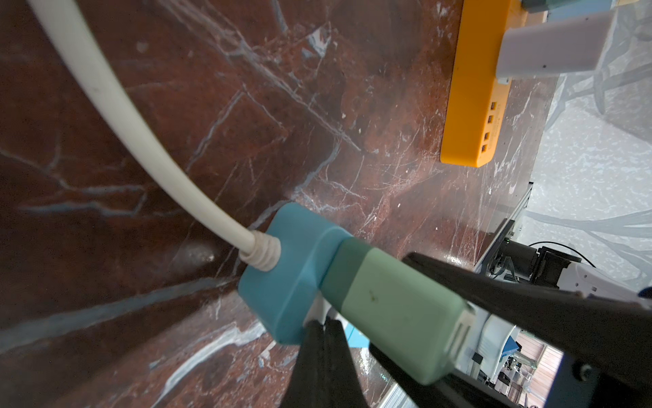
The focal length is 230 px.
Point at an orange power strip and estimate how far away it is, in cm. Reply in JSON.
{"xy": [478, 97], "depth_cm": 17.6}
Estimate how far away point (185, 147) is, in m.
0.076
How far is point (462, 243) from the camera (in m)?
0.337
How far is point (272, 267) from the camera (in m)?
0.091
